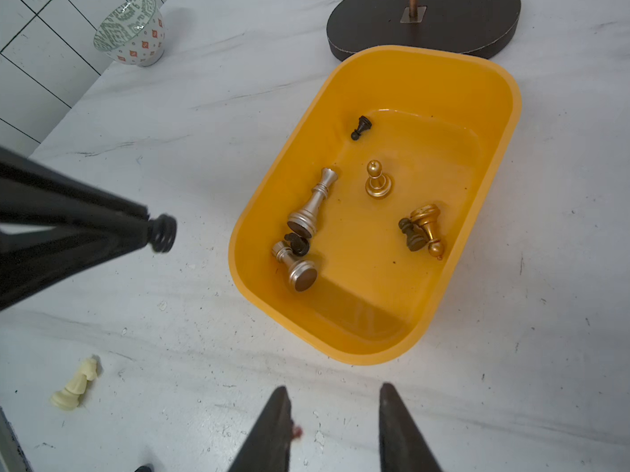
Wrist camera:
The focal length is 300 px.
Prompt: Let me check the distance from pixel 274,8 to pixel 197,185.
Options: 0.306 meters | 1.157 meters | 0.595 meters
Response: 0.306 meters

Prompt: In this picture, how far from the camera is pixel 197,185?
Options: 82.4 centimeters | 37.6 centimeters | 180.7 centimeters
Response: 37.6 centimeters

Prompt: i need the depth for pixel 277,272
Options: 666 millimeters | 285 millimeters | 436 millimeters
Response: 285 millimeters

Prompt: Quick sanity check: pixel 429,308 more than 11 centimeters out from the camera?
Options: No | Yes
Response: Yes

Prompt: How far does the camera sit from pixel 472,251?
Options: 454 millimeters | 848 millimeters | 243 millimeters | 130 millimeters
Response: 243 millimeters

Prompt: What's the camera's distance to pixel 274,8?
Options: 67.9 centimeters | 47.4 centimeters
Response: 47.4 centimeters

